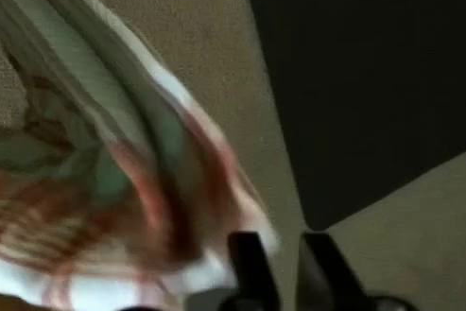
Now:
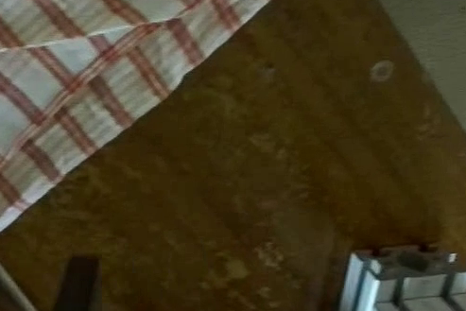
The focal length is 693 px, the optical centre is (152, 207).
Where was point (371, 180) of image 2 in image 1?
out of view
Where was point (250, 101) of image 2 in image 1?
out of view
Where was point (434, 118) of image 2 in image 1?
out of view
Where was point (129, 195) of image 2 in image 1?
out of view
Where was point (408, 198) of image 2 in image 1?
out of view
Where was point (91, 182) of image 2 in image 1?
out of view
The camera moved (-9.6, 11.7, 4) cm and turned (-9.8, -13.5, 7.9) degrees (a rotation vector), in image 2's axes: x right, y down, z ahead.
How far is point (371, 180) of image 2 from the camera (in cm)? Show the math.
Match in image 1: out of view, so can't triangulate
Estimated depth ≈ 49.3 cm
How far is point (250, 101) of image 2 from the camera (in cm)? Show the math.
Match in image 1: out of view, so can't triangulate
Estimated depth ≈ 43.7 cm
